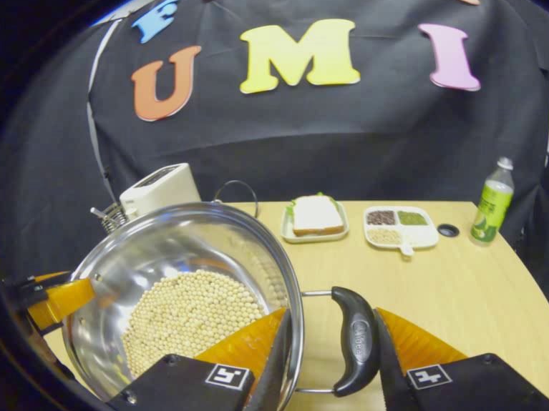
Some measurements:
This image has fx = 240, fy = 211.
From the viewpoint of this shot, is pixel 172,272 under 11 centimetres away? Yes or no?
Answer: no
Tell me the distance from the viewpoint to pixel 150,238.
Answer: Depth: 26.6 centimetres.
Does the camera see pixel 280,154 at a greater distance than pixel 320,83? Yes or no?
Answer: yes
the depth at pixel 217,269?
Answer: Maybe 25.5 centimetres.
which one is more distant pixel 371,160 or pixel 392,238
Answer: Pixel 371,160, I'd say.
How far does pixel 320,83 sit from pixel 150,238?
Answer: Approximately 63.8 centimetres.
